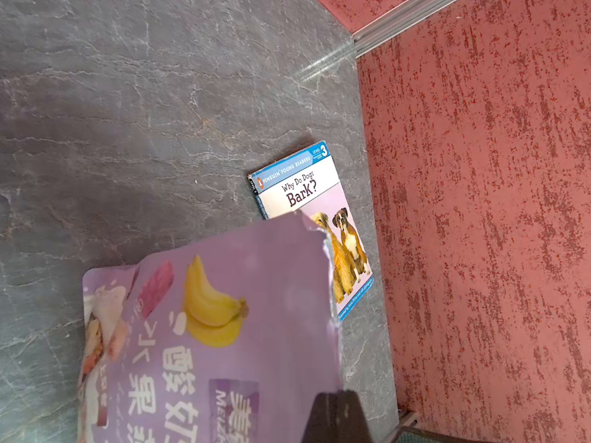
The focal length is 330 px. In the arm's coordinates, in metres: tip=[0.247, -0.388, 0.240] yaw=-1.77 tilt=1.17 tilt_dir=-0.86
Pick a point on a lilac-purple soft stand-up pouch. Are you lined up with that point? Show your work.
Lilac-purple soft stand-up pouch: at (211, 350)
Spot straight below the gripper: (110, 381)
Offset right in the image: about -0.008 m (as if seen from straight overhead; perspective puts the point's pixel right of the landing spot)
Offset up in the image: about 0.015 m
Image right, in the arm's axes = (cos(yaw), sin(yaw)) = (cos(-1.77), sin(-1.77)) = (-0.198, -0.980)
Image up, in the arm's axes = (-sin(yaw), cos(yaw)) = (0.980, -0.198)
Move = offset right * image right + offset up * image up = -0.008 * (-0.198, -0.980) + 0.015 * (0.980, -0.198) = (0.016, 0.005) m
Target = tip + move = (0.247, -0.388) + (0.016, 0.005) = (0.263, -0.383) m
Distance to move = sqrt(0.016^2 + 0.005^2) = 0.017 m
Lined up (within 0.02 m)? 0.017 < 0.02, so yes
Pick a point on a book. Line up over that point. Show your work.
Book: at (299, 184)
Spot straight below the gripper: (110, 381)
Offset right in the image: about 0.212 m
Offset up in the image: about 0.207 m
Image right, in the arm's axes = (cos(yaw), sin(yaw)) = (cos(-1.77), sin(-1.77)) = (-0.198, -0.980)
Image up, in the arm's axes = (-sin(yaw), cos(yaw)) = (0.980, -0.198)
Move = offset right * image right + offset up * image up = 0.212 * (-0.198, -0.980) + 0.207 * (0.980, -0.198) = (0.161, -0.249) m
Target = tip + move = (0.247, -0.388) + (0.161, -0.249) = (0.408, -0.637) m
Distance to move = sqrt(0.161^2 + (-0.249)^2) = 0.297 m
Lined up before the move (within 0.02 m)? 0.297 >= 0.02, so no
